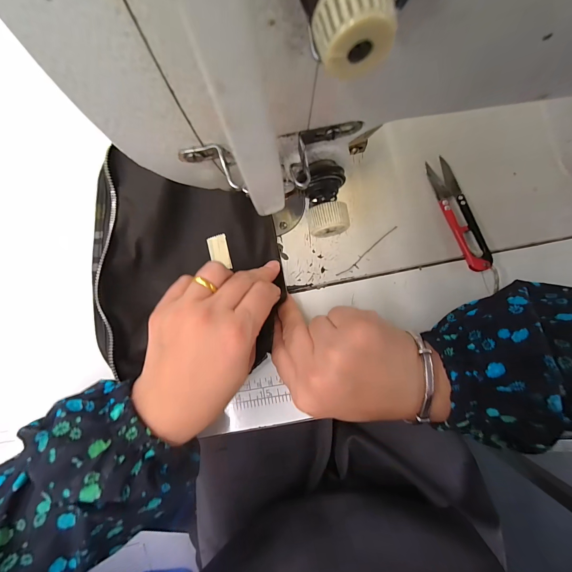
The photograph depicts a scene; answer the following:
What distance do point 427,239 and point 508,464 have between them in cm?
75.3

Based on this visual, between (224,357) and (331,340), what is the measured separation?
0.229 ft

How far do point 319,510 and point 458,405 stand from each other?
205 millimetres

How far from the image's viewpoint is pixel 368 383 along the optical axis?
0.178m

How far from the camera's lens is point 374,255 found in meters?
0.261

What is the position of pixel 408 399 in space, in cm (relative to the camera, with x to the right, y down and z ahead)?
(7.8, 7.2, 18.4)

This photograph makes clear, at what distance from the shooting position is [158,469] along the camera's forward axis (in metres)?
0.188

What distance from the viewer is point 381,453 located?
1.225 ft

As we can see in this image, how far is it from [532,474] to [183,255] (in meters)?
0.870

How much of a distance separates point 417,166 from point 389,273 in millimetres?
102

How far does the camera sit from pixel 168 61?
79mm

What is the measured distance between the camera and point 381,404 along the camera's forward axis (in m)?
0.185

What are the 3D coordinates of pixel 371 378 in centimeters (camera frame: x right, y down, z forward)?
(5.3, 5.7, 17.7)

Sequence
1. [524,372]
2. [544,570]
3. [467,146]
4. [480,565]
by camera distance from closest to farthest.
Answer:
[524,372], [480,565], [467,146], [544,570]

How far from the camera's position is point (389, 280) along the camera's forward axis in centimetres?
25.9

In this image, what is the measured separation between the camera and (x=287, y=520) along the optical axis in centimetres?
28.8

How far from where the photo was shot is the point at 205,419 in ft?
0.667

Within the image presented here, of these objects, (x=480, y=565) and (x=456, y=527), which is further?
(x=456, y=527)

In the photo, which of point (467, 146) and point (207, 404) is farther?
point (467, 146)

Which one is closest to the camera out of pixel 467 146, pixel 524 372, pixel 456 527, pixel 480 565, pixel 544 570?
pixel 524 372

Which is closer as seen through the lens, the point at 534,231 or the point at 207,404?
the point at 207,404

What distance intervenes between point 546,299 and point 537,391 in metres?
0.101

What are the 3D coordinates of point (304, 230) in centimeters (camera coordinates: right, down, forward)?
(1.7, -5.1, 26.8)
